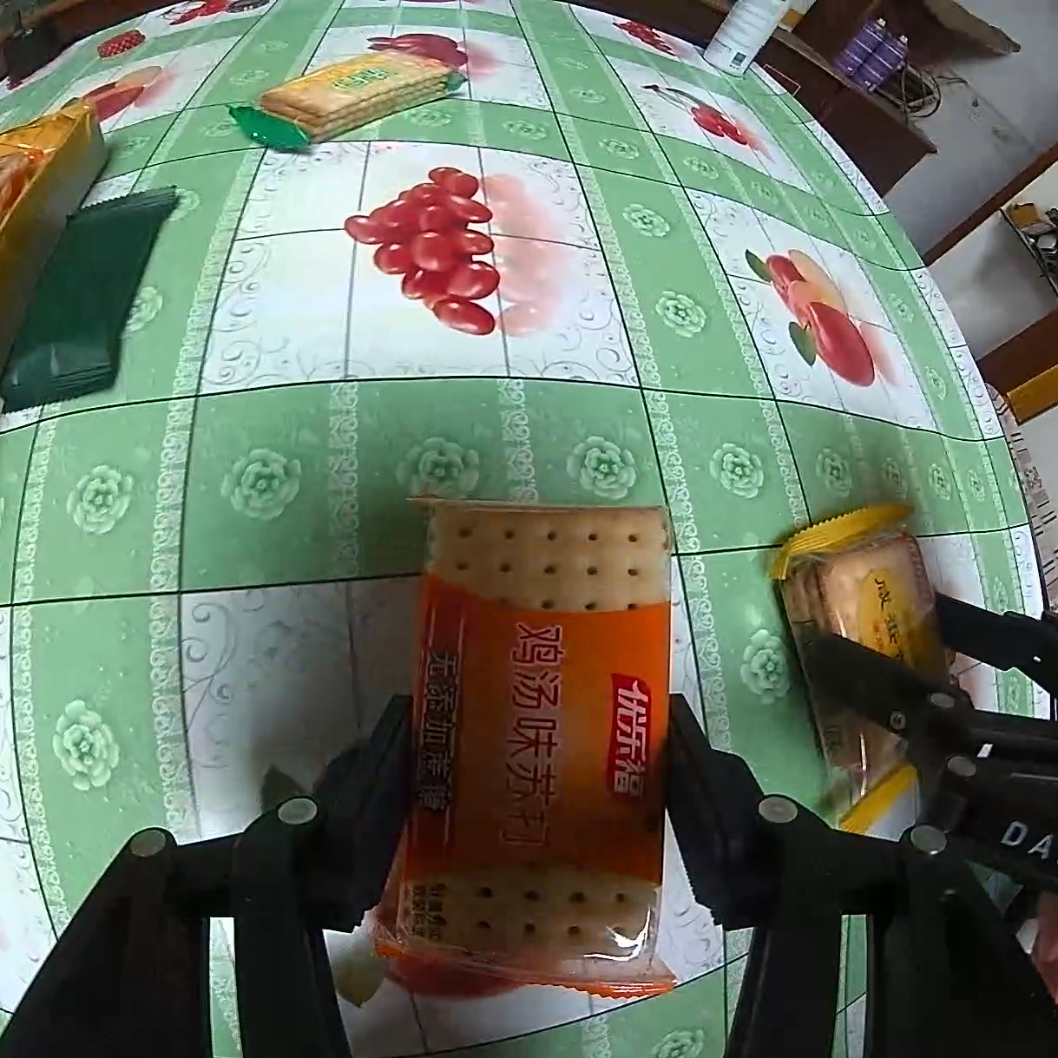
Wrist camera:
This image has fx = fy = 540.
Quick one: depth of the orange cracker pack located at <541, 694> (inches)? approximately 4.0 inches
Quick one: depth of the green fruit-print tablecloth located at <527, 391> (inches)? approximately 6.0 inches
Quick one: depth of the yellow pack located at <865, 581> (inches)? approximately 5.7 inches
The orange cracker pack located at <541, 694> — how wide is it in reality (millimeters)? approximately 48 millimeters
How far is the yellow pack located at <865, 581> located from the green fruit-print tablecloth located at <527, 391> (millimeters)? approximately 120 millimeters
